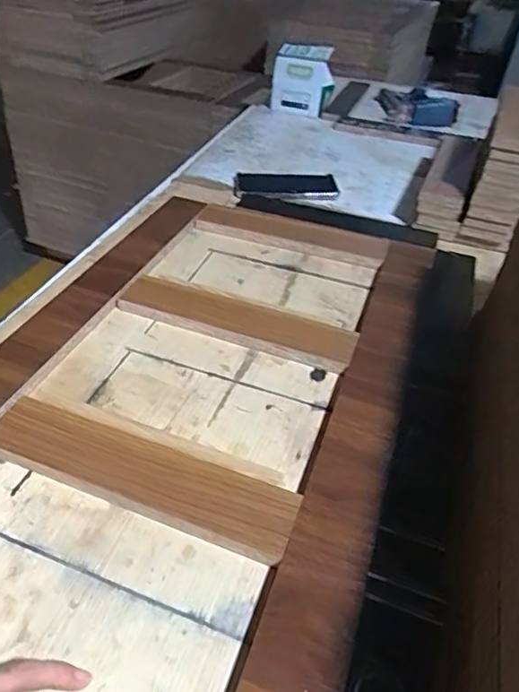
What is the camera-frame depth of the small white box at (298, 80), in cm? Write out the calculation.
Opposite edges: (303, 43), (303, 115)
Actual size parallel to the image plane ≈ 15.6 cm
Size in pixels = 115 - 43 = 72 px
Focal length ≈ 560 px
Distance = focal length * actual size / size in pixels = 560 * 15.6 / 72 = 121.3 cm
